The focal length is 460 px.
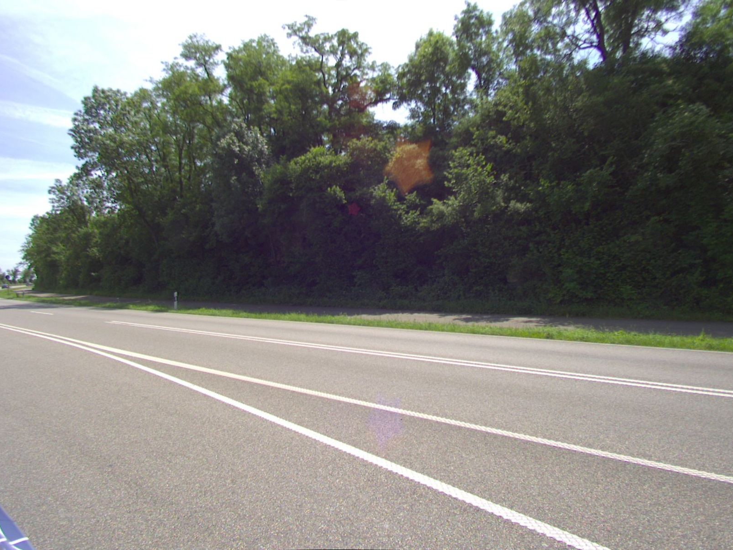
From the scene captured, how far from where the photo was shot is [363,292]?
80.6 ft

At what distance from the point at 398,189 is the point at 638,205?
1236 centimetres

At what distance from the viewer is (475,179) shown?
21.1 m

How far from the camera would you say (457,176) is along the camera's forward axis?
827 inches

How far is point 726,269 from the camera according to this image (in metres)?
15.8

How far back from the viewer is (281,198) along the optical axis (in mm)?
27449

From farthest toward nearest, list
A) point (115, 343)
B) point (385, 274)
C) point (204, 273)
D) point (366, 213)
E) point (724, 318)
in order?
point (204, 273) > point (366, 213) > point (385, 274) > point (724, 318) > point (115, 343)

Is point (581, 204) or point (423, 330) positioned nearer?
point (423, 330)

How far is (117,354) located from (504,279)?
16.3 meters

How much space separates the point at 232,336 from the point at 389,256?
42.8ft

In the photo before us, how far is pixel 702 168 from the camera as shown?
643 inches

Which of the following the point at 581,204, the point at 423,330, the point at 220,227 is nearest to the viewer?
the point at 423,330

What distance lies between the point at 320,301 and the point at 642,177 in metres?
16.3

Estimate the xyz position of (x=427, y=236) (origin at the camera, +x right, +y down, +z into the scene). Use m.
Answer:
(3.08, -1.91, 23.43)

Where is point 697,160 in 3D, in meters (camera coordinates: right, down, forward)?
(11.36, -3.83, 16.28)

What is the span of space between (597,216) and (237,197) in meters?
20.4

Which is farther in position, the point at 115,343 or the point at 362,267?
the point at 362,267

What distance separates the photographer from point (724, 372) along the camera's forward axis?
270 inches

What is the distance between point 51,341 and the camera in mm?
11680

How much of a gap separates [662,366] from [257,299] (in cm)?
2532

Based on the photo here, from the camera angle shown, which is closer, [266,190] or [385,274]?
[385,274]

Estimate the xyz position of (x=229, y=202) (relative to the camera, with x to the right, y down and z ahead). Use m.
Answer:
(-10.09, -5.19, 33.09)

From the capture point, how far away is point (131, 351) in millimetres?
9686
